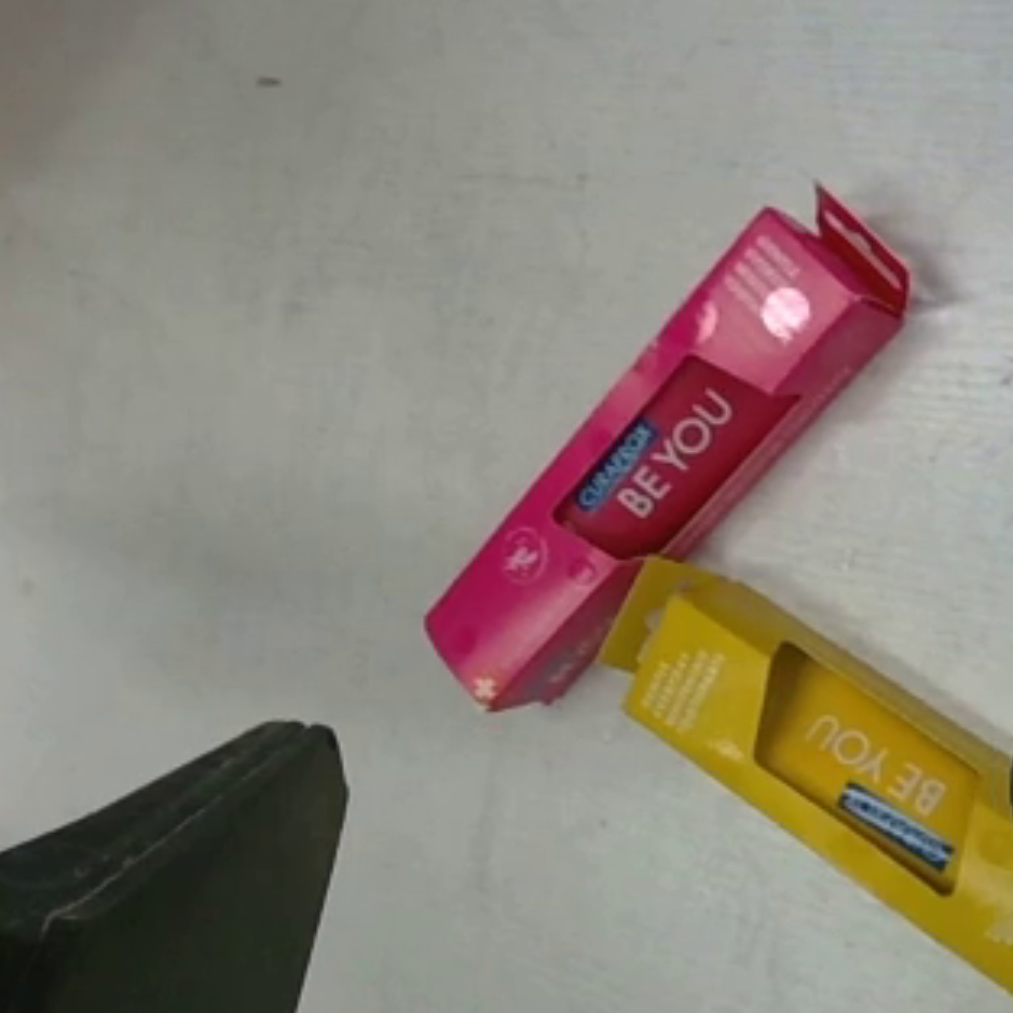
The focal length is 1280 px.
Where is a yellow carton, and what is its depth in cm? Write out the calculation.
Location: (839, 755)
Endpoints: (813, 851), (919, 704)
Apparent size = sqrt((919 - 813)^2 + (851 - 704)^2) = 181 px
True size: about 4.7 cm
Depth = focal length * true size / apparent size = 1280 * 4.7 / 181 = 33.2 cm
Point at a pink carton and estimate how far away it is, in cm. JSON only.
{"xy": [797, 309], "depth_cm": 32.4}
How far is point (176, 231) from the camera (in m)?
0.48
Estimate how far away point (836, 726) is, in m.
0.33
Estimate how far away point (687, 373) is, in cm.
34.3
